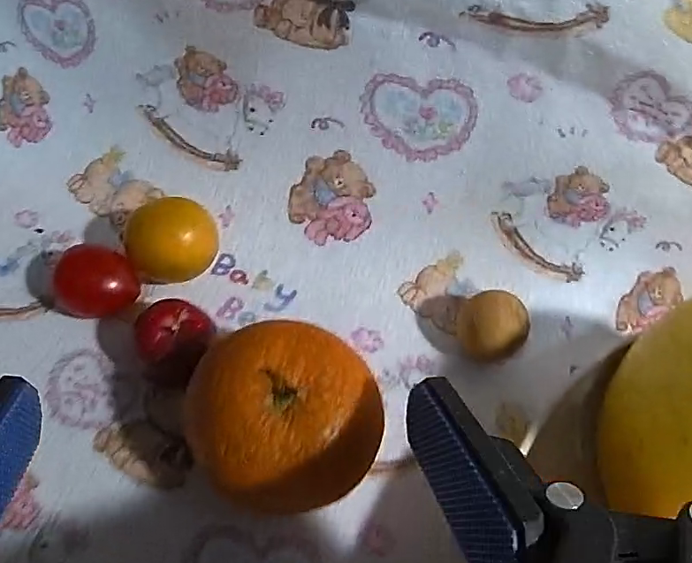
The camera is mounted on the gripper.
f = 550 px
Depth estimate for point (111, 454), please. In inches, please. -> 5.4 in.
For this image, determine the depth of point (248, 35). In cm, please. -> 15.3 cm.
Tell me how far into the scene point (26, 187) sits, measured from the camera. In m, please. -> 0.185 m.
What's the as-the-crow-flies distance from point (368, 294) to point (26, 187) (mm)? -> 139 mm.
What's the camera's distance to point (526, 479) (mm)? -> 84 mm.
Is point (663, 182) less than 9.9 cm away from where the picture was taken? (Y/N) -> N.
